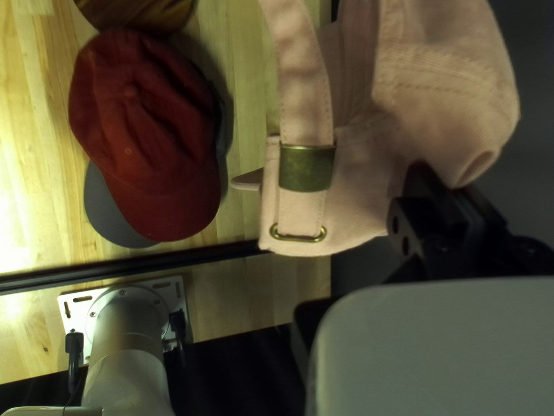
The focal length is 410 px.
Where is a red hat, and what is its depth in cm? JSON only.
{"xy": [141, 104], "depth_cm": 44.6}
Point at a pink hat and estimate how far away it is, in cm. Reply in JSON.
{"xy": [397, 88], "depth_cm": 13.6}
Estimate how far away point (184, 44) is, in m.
0.570
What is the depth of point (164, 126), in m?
0.464
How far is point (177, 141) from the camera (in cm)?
47.5
